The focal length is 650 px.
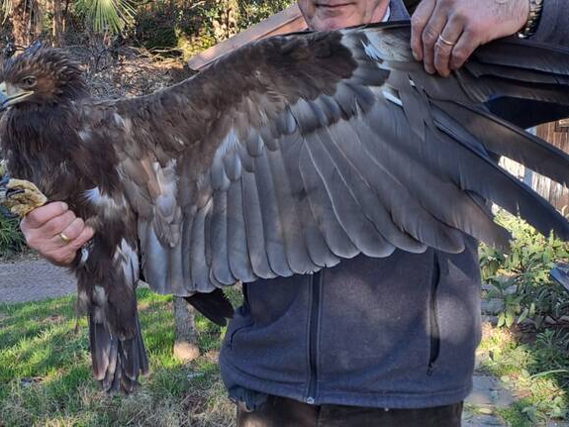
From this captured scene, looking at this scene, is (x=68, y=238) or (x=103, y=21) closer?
(x=68, y=238)

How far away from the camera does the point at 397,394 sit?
204 cm

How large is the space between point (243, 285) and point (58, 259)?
66 centimetres

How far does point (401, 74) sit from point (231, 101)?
1.93ft

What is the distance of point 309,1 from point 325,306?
110 cm

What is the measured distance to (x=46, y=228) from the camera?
87.3 inches

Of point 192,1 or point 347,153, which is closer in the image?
point 347,153

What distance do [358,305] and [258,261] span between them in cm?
35

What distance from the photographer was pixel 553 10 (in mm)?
1693

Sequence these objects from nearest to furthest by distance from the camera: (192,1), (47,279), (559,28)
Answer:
(559,28), (47,279), (192,1)

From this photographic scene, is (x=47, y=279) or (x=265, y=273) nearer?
(x=265, y=273)

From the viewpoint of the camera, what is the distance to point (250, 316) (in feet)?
7.65

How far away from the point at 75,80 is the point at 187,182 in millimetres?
595

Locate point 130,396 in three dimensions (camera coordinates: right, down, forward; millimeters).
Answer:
(-1000, 1186, 4230)

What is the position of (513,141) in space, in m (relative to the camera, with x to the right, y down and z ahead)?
(0.59, -0.19, 1.70)

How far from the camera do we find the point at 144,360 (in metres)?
2.60

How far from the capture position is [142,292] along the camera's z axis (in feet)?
25.4

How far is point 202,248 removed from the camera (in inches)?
90.6

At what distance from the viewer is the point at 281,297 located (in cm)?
219

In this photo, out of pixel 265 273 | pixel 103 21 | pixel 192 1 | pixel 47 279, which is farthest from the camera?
pixel 192 1

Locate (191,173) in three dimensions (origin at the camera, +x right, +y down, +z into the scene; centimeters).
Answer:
(-33, -14, 233)

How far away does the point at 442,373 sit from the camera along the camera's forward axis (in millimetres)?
2075

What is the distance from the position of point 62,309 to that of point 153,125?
5.48 m
